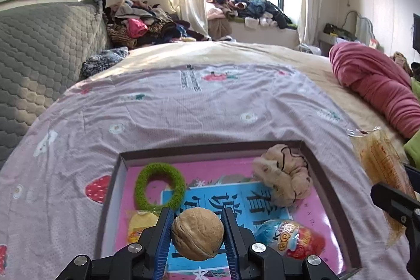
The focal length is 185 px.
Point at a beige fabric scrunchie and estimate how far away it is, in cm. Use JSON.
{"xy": [284, 174], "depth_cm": 20.3}
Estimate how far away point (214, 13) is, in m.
1.746
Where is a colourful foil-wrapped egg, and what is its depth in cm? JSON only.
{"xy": [290, 238], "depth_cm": 15.0}
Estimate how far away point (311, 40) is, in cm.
189.1
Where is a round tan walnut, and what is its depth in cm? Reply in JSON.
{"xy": [198, 234], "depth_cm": 9.6}
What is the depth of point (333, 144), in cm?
30.5
